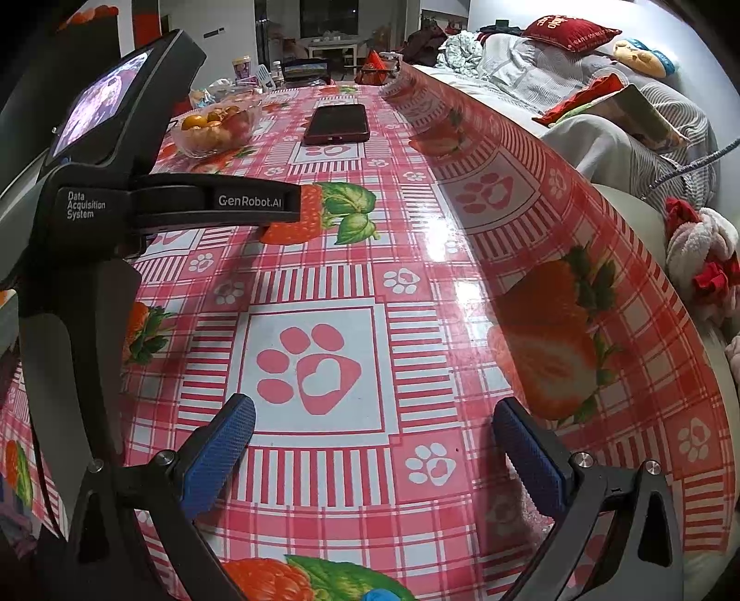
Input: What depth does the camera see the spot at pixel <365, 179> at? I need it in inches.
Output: That's 8.5 in.
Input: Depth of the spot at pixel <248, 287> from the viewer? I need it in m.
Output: Roughly 0.149 m from the viewpoint.
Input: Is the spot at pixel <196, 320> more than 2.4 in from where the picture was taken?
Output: Yep
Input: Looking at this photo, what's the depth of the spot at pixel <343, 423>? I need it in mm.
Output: The depth is 109 mm.
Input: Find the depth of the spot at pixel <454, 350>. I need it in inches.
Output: The depth is 5.1 in.
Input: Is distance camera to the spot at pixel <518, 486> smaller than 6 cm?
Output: Nope
